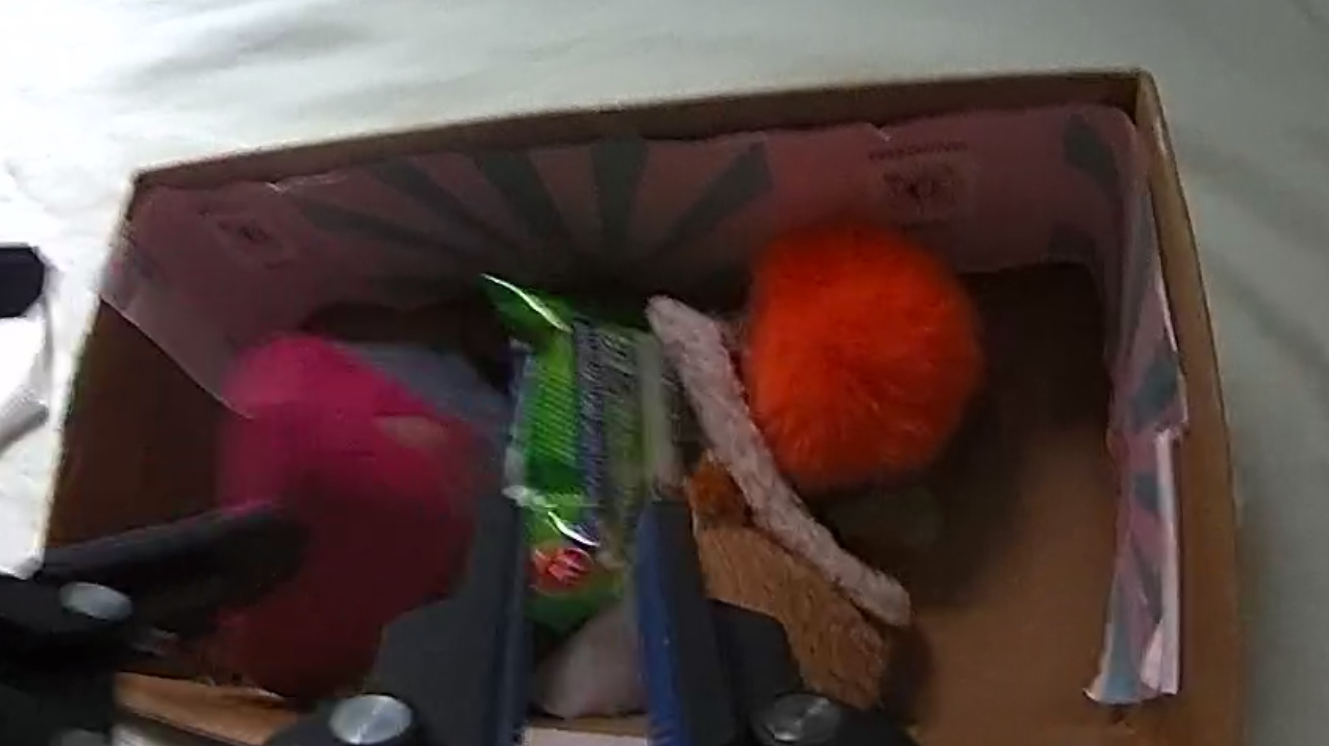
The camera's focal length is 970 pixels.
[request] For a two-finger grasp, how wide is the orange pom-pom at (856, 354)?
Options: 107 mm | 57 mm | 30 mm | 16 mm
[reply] 57 mm
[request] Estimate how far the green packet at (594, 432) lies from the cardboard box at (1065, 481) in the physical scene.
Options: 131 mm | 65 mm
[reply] 131 mm
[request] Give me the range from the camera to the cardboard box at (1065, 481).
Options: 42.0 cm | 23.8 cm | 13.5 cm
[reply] 23.8 cm
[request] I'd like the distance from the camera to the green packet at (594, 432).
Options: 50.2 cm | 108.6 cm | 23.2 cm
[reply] 23.2 cm
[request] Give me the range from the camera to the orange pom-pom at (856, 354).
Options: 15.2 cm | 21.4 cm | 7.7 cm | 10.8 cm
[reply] 21.4 cm
